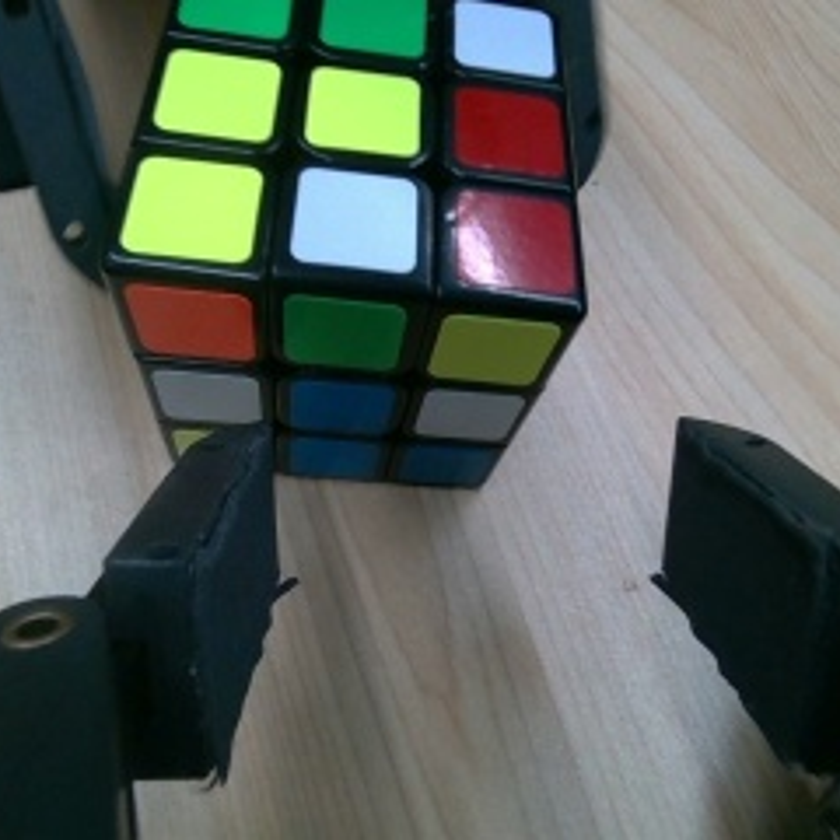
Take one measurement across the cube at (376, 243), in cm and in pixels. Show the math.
Physical size ≈ 4.6 cm
Edges: (113, 243), (579, 243)
Apparent size = 579 − 113 = 466 px
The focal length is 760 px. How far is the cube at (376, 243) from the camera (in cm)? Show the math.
Depth = focal length × physical size / apparent size = 760 × 4.6 / 466 = 7.5 cm
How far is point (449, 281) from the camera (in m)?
0.074
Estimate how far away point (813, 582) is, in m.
0.068
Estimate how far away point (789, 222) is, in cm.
18.1
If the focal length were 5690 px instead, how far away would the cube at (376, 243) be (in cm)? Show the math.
Depth = focal length × physical size / apparent size = 5690 × 4.6 / 466 = 56.2 cm
